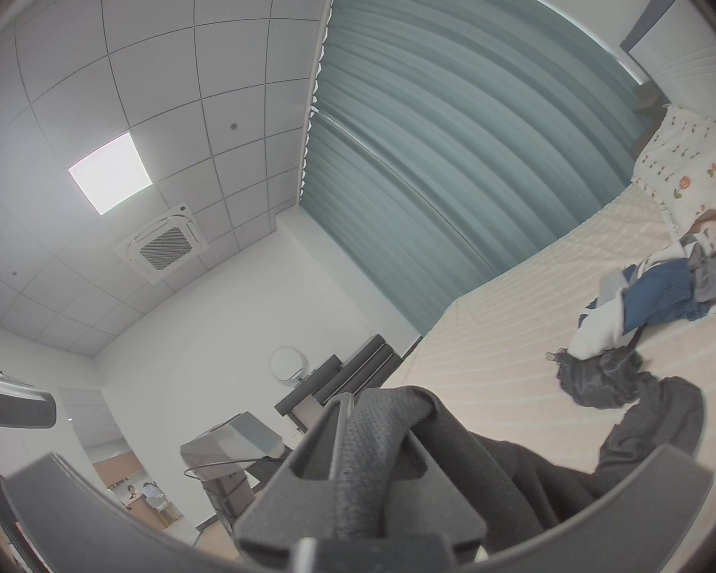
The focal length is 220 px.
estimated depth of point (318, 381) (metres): 2.61
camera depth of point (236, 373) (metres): 2.66
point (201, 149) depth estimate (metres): 1.56
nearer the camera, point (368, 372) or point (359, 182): point (359, 182)
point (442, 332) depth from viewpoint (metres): 1.45
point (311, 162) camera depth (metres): 2.62
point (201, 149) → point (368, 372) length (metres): 3.12
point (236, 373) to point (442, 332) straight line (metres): 2.68
